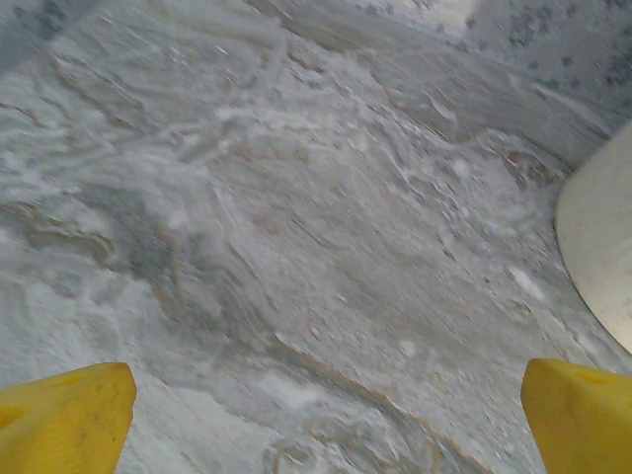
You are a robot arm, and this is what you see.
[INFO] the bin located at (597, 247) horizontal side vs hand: right
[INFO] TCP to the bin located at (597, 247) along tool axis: 6.9 inches
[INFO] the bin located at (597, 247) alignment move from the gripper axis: right by 7.6 inches; down by 2.0 inches
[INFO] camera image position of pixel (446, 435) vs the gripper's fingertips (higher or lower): lower
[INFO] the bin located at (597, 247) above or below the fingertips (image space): above
